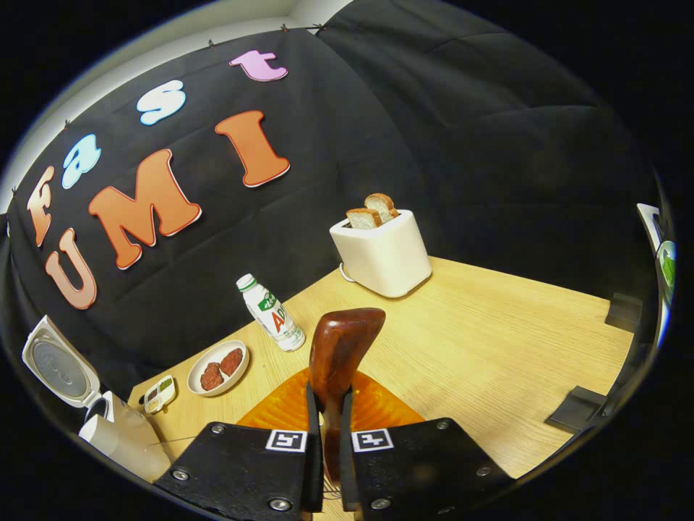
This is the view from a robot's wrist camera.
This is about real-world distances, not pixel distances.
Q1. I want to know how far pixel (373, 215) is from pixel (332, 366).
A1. about 33.0 centimetres

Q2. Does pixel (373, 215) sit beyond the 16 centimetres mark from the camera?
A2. yes

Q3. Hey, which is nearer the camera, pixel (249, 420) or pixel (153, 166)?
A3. pixel (249, 420)

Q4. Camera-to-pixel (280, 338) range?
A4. about 41.1 centimetres

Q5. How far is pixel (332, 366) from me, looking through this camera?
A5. about 8.8 centimetres

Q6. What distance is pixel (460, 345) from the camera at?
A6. about 27.1 centimetres

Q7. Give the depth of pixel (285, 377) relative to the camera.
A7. about 35.9 centimetres

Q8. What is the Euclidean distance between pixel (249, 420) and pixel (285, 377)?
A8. about 34.3 centimetres

